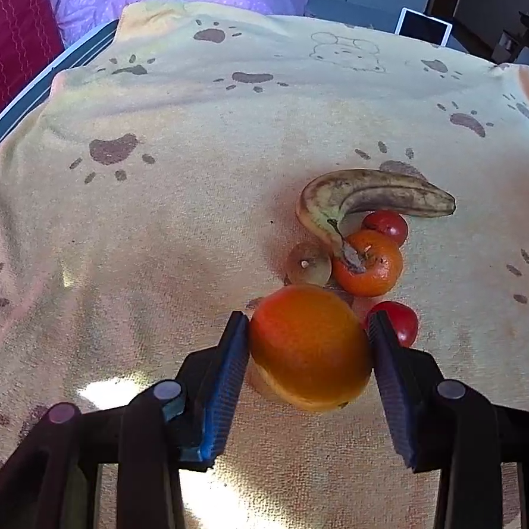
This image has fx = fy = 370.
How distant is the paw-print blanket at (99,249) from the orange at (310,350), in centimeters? About 16.2 centimeters, straight-line.
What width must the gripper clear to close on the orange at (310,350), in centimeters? I'd say 3.6 centimeters.
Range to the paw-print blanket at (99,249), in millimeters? Somewhere near 199 millimeters.
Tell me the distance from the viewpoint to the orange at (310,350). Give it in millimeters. About 103 millimeters from the camera.
